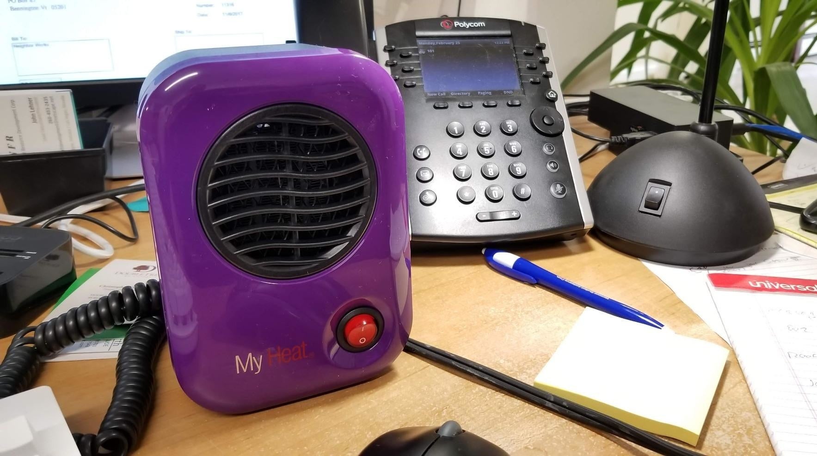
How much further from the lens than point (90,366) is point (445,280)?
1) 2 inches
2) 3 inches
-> 2) 3 inches
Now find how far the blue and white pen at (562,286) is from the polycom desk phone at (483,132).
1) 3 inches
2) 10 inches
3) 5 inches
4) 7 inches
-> 3) 5 inches
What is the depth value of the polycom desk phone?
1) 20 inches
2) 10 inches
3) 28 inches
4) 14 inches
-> 1) 20 inches
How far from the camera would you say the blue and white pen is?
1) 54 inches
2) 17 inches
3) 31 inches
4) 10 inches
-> 2) 17 inches
